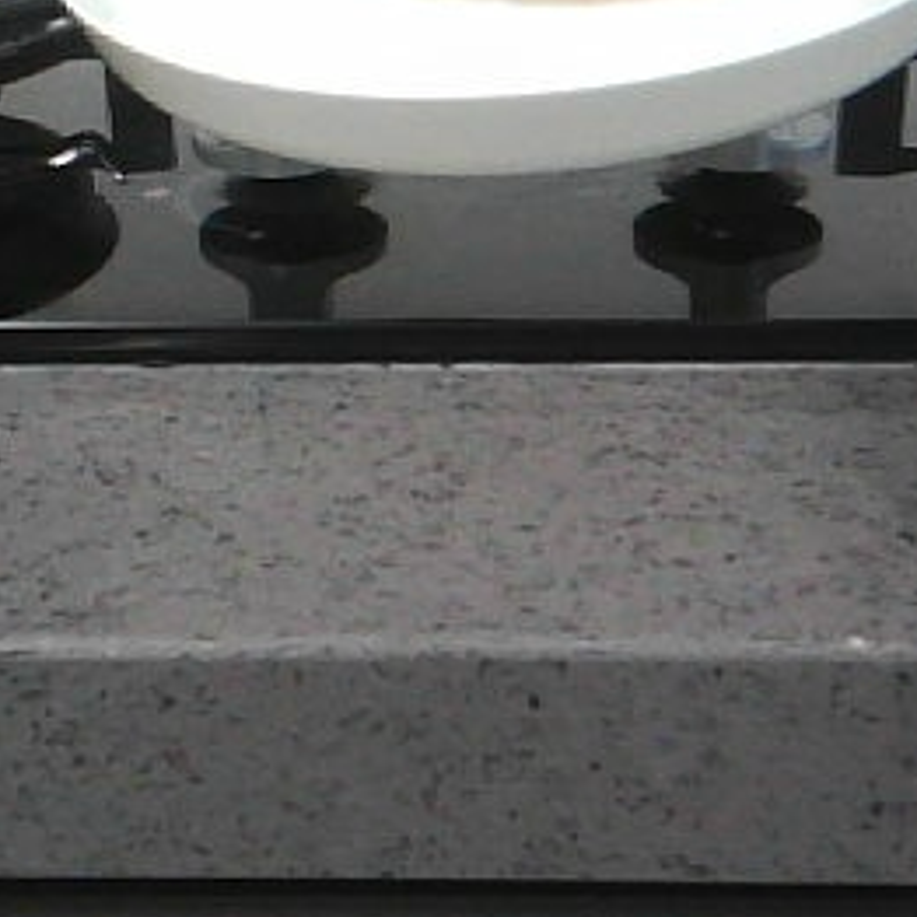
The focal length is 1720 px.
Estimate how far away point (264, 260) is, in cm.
35.9
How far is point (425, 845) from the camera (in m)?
0.243
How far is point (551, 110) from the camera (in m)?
0.261
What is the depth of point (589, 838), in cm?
24.2
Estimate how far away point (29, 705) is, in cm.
23.5
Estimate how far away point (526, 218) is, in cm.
84.7
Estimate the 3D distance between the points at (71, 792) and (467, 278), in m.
0.630
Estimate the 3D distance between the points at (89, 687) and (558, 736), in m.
0.064
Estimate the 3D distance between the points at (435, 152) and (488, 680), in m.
0.084
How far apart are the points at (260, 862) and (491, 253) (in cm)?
62.4
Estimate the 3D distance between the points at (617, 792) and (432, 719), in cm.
2.8
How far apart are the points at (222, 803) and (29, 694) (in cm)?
3.1
